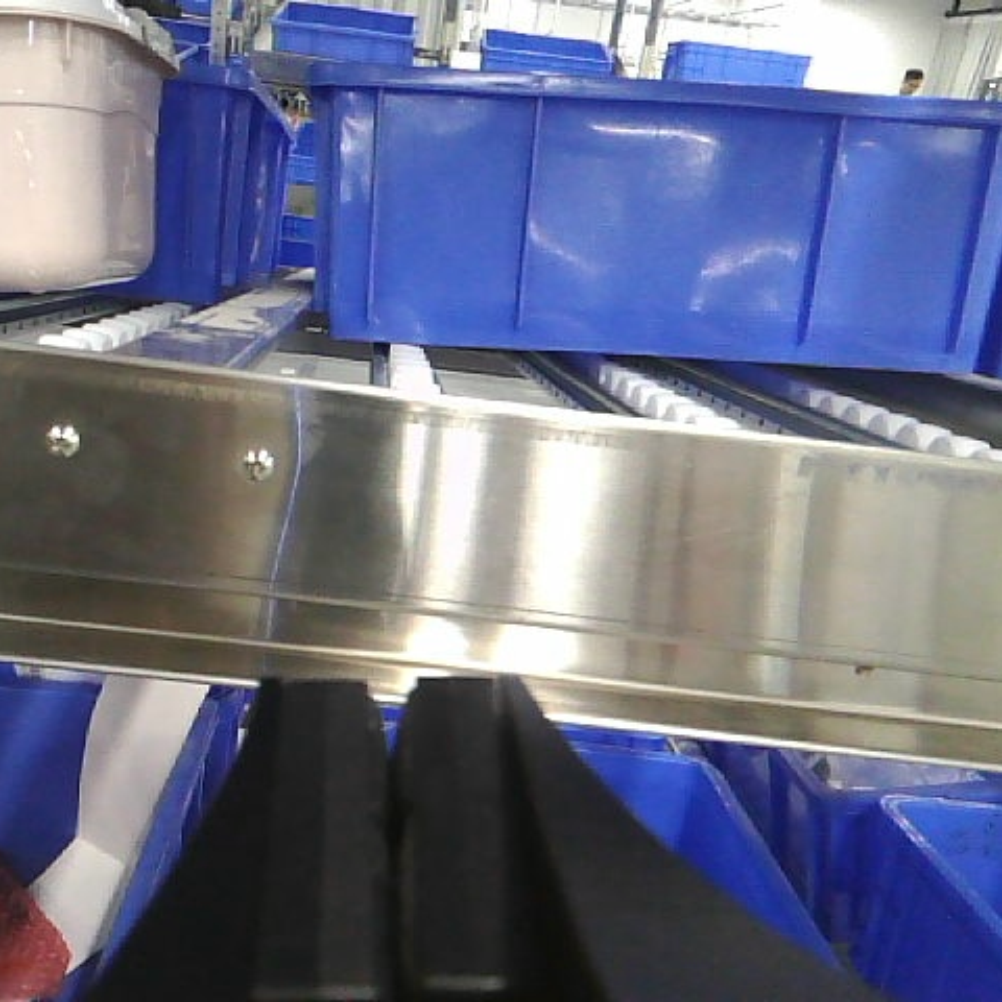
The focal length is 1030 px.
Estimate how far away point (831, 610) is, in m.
0.315
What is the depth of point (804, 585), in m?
0.312
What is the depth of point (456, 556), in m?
0.309
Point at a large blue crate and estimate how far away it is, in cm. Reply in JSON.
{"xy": [752, 224], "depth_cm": 64.9}
